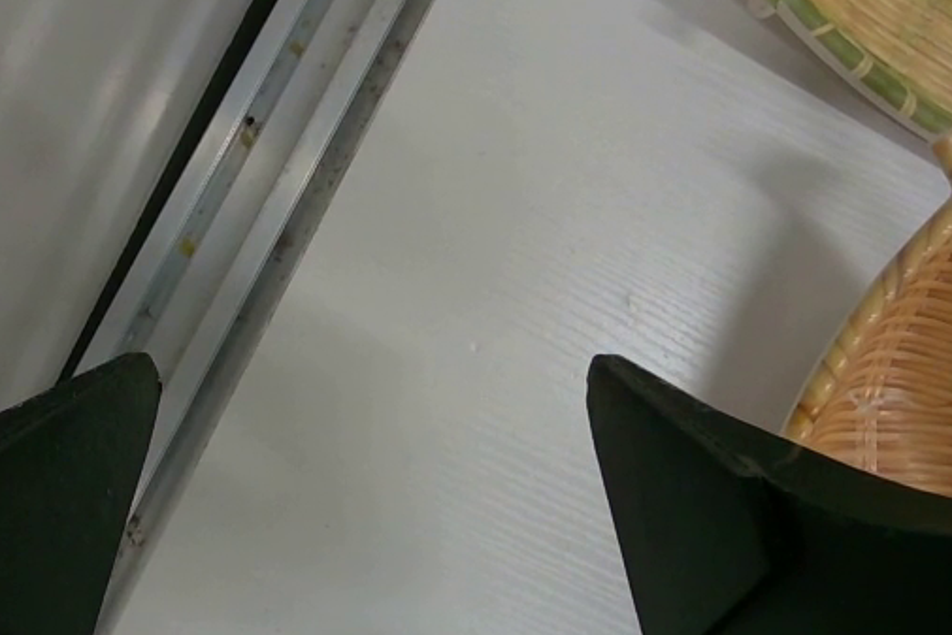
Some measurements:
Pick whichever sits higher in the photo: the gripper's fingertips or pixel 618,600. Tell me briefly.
In the photo, the gripper's fingertips appear higher than pixel 618,600.
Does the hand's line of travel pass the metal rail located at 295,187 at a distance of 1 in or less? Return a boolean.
False
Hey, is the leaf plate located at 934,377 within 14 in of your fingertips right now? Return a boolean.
True
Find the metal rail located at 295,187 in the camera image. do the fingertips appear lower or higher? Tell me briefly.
The fingertips are lower in the camera image.
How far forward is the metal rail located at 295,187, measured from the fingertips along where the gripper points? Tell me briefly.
Close to 4.3 in.
